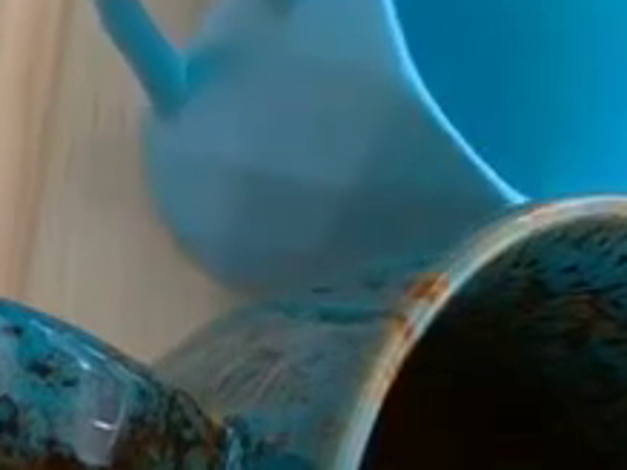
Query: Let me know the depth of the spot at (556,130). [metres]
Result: 0.206
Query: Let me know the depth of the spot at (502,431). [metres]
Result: 0.152
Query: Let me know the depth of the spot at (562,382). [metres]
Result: 0.144
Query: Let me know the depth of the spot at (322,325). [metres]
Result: 0.095
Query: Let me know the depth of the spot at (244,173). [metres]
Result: 0.193
